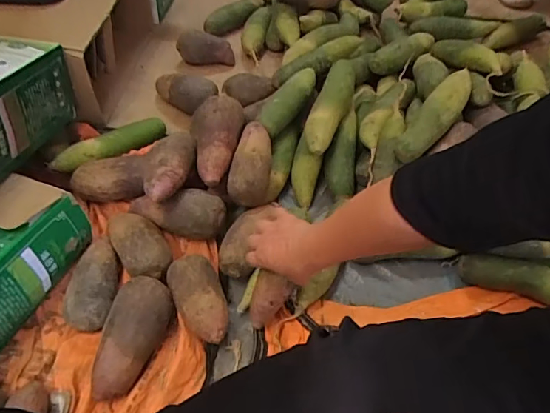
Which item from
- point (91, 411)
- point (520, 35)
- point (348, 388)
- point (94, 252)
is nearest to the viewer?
point (348, 388)

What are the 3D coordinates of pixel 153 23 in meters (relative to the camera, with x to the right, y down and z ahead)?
(-0.311, -0.468, 1.182)

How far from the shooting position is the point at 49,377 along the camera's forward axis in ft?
2.102

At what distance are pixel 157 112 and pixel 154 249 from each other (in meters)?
0.430

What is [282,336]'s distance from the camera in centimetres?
68.0

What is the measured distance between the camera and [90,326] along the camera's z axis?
2.144 feet

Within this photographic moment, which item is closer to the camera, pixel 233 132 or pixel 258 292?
pixel 258 292

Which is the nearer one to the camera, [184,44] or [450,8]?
[184,44]

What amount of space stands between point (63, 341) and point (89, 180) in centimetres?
26.6

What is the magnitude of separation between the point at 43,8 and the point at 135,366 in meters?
0.689

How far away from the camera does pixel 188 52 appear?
104.2cm

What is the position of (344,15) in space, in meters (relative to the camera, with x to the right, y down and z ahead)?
(0.176, -0.479, 1.163)

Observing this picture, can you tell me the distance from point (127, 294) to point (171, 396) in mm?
149

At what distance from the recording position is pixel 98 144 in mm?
840

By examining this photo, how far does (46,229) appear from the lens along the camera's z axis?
64.6 centimetres

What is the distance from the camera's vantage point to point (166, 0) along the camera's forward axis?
1.203 meters

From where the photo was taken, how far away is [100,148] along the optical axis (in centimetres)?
84.4

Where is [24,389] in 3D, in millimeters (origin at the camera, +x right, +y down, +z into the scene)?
(-322, 235, 595)

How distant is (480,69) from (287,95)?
37.6 centimetres

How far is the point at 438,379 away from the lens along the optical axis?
27.0 cm

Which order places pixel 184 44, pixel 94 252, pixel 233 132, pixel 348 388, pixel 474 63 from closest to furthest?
1. pixel 348 388
2. pixel 94 252
3. pixel 233 132
4. pixel 474 63
5. pixel 184 44

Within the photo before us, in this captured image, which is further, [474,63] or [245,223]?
[474,63]

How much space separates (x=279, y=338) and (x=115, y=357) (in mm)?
226
